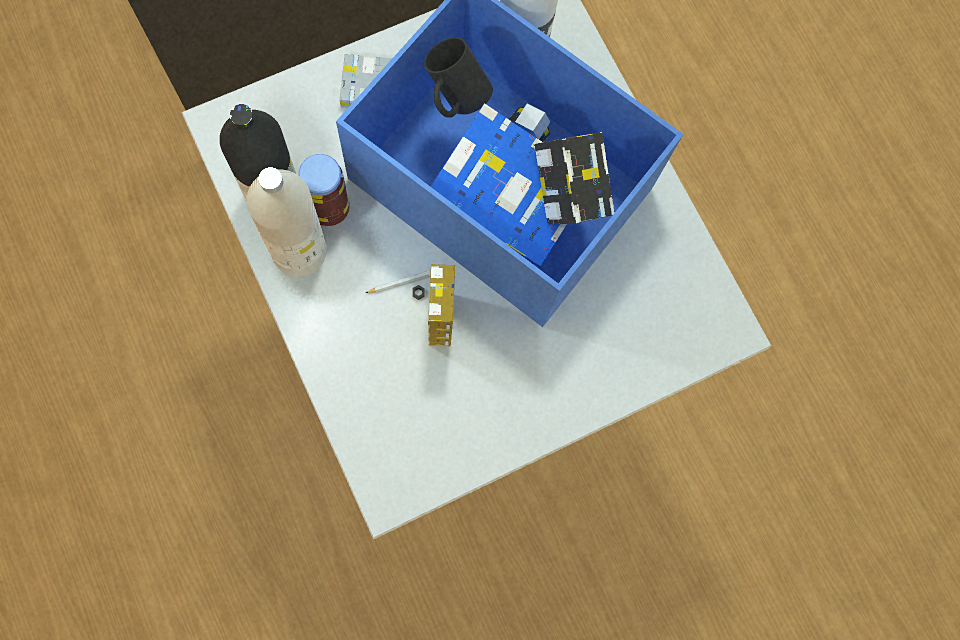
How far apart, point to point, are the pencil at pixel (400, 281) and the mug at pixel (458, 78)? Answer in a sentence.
The distance separating the pencil at pixel (400, 281) and the mug at pixel (458, 78) is roughly 0.34 m.
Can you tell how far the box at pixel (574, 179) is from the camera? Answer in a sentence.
The camera sees the box at pixel (574, 179) at a depth of 1.46 m.
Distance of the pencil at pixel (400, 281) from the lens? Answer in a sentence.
In camera coordinates, the pencil at pixel (400, 281) has a depth of 1.64 m.
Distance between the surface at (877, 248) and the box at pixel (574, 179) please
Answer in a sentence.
Measured in 3D, the distance from the surface at (877, 248) to the box at pixel (574, 179) is 1.52 m.
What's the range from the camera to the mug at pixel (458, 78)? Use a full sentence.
The camera's distance to the mug at pixel (458, 78) comes out to 1.50 m.
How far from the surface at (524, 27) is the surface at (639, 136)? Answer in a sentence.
Between the surface at (639, 136) and the surface at (524, 27), the distance is 0.24 m.
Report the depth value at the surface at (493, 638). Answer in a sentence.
The z-distance from the camera to the surface at (493, 638) is 2.41 m.
